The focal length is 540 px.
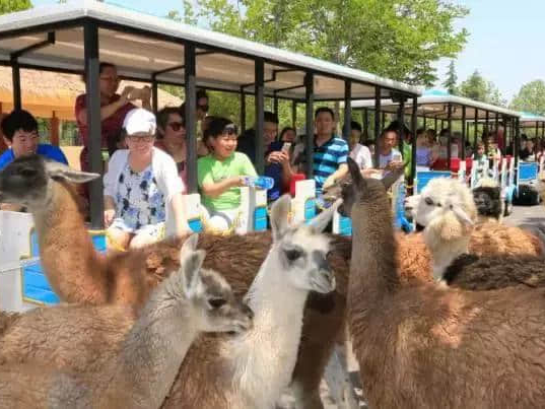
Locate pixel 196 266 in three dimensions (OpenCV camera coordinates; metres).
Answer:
(-0.36, 0.29, 2.55)

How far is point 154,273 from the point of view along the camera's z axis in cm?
334

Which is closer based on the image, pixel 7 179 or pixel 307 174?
pixel 7 179

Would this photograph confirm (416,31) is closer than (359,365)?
No

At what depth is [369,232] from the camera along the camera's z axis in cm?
328

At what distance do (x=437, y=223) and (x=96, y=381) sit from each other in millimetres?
3070

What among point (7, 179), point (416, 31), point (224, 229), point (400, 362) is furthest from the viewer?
point (416, 31)

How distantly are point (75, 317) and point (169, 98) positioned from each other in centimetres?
1310

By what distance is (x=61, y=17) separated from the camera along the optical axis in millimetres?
3531

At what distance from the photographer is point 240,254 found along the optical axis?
3.53 meters

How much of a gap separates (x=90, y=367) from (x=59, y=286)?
26.6 inches

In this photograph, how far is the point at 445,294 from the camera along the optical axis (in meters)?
2.92

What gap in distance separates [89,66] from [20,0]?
63.5ft

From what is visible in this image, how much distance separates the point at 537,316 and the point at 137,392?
6.19 feet

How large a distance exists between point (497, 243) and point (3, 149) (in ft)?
20.0

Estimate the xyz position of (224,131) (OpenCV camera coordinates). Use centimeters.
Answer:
(-43, -66, 482)

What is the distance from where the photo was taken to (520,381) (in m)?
2.31

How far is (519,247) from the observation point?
16.5ft

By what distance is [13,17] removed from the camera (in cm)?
385

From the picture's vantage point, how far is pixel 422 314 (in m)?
2.80

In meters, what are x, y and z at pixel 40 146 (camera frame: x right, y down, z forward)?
(-2.07, -0.52, 4.83)

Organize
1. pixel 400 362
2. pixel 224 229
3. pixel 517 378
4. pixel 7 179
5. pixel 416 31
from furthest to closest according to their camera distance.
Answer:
pixel 416 31
pixel 224 229
pixel 7 179
pixel 400 362
pixel 517 378

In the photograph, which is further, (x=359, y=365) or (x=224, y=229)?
(x=224, y=229)
